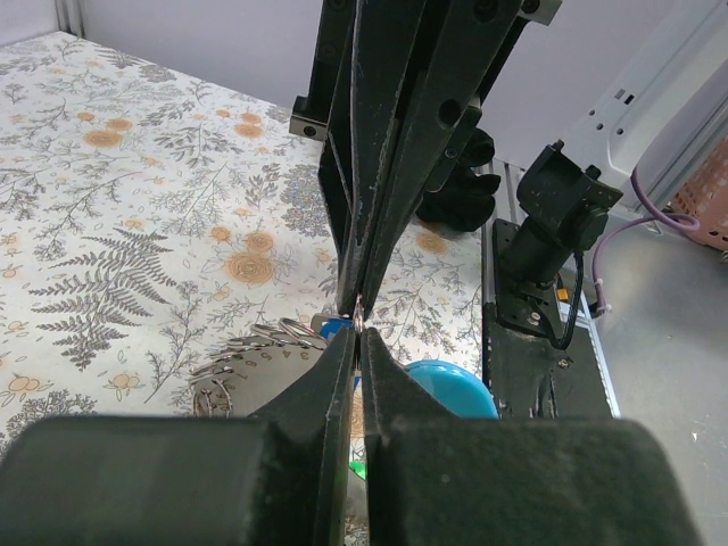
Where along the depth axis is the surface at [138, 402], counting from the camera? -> Roughly 11.8 inches.
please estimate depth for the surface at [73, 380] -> Roughly 11.7 inches.
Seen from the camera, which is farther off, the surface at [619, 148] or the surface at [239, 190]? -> The surface at [239, 190].
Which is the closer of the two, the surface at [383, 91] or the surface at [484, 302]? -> The surface at [383, 91].
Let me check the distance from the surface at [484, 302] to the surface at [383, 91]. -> Roughly 14.4 inches.
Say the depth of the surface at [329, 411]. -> Roughly 3.1 inches.
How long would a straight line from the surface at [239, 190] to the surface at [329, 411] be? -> Roughly 18.4 inches.
